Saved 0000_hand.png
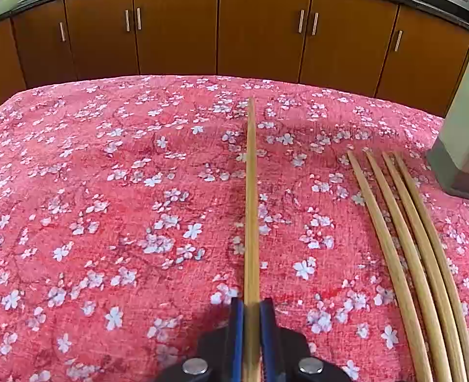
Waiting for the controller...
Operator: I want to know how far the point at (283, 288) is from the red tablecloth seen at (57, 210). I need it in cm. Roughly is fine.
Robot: 14 cm.
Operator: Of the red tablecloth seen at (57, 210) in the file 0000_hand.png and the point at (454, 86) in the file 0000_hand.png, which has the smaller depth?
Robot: The red tablecloth seen at (57, 210) in the file 0000_hand.png.
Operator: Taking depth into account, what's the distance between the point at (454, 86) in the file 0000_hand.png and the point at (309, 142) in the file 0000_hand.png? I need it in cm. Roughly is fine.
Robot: 148 cm.
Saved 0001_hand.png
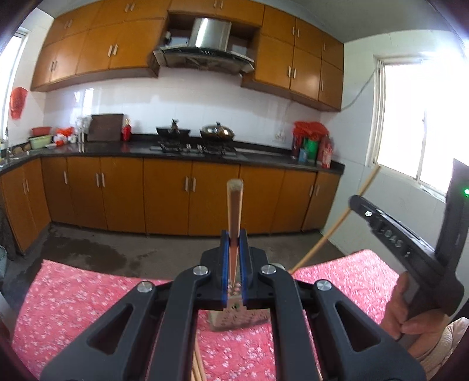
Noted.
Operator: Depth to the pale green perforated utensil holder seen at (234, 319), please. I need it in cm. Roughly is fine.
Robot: 28 cm.
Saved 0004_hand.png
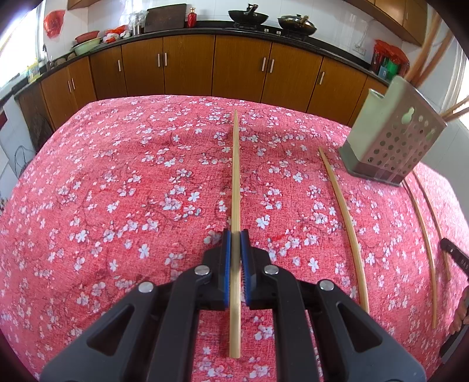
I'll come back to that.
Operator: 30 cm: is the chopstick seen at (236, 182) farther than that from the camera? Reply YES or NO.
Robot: NO.
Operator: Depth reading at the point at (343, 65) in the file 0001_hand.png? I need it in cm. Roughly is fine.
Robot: 148 cm.
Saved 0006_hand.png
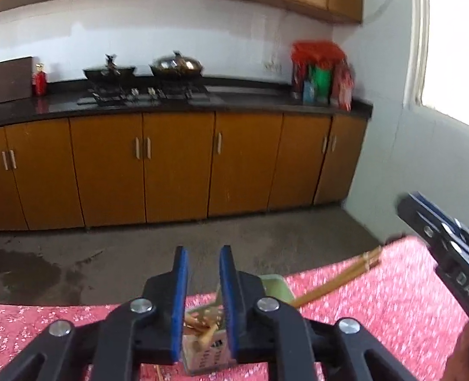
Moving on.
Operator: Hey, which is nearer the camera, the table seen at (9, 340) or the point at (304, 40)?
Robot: The table seen at (9, 340).
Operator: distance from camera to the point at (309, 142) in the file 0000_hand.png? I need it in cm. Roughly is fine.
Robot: 22 cm.
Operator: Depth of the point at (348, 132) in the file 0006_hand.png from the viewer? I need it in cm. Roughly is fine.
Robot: 175 cm.
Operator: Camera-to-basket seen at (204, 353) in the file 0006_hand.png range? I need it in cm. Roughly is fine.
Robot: 28 cm.
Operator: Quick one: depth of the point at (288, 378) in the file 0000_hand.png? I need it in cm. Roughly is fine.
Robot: 7 cm.
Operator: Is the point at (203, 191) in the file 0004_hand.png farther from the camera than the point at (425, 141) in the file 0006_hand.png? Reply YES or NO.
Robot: NO.
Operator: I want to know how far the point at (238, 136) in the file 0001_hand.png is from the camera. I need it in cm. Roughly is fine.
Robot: 190 cm.
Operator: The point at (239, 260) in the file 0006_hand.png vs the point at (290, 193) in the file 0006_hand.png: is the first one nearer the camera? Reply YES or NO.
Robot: YES.
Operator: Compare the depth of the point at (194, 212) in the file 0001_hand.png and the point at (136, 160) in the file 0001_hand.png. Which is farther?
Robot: The point at (194, 212) in the file 0001_hand.png.
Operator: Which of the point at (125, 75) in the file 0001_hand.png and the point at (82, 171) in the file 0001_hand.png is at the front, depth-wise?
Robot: The point at (82, 171) in the file 0001_hand.png.
